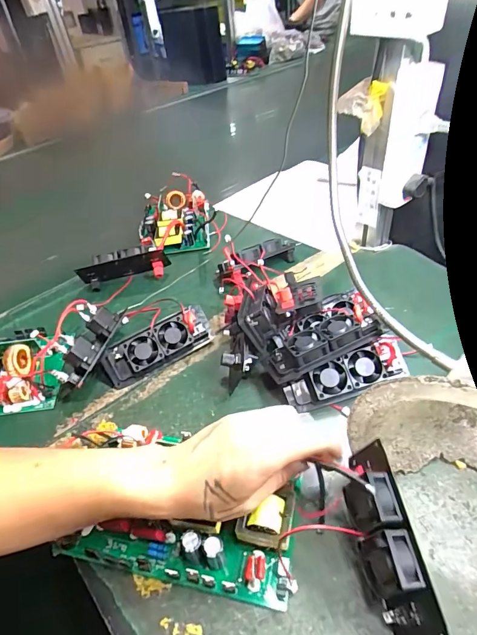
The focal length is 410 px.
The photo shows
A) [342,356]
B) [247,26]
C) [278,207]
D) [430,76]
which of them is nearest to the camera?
[342,356]

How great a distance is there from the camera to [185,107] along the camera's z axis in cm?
166.7

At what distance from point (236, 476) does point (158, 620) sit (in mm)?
137

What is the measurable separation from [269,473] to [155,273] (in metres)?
0.422

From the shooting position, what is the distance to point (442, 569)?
13.19 inches

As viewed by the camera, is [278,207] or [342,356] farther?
[278,207]

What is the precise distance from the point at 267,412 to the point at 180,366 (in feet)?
0.630

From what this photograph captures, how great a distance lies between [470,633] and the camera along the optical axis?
1.000 feet

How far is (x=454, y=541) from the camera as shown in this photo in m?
0.349

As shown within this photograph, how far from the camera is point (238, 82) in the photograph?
5.578ft

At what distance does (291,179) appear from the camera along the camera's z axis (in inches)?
36.00

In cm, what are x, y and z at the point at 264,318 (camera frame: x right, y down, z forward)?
(3.0, 0.1, 47.9)

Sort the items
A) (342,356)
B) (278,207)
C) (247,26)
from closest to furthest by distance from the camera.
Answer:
(342,356)
(278,207)
(247,26)

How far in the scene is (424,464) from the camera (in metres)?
0.398

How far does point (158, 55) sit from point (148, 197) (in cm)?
202.5

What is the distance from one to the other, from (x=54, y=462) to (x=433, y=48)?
58.3 cm

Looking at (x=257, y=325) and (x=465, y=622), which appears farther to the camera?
(x=257, y=325)

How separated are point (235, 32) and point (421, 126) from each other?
74.02 inches

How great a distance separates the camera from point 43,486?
311 mm

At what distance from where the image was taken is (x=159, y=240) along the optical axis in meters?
0.706

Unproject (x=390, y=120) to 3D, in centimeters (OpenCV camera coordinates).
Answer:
(19.5, -25.4, 52.7)

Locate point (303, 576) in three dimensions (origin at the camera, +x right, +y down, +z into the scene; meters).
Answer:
(0.054, 0.215, 0.342)

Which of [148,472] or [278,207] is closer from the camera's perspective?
[148,472]
